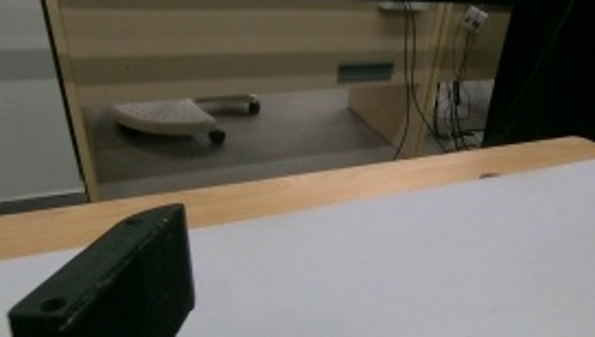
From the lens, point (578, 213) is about 0.478 m away.
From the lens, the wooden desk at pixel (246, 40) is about 1.414 m away.
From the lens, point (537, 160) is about 0.612 m away.
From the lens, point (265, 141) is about 1.874 m away.
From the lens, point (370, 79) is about 1.623 m away.
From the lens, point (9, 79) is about 1.222 m away.
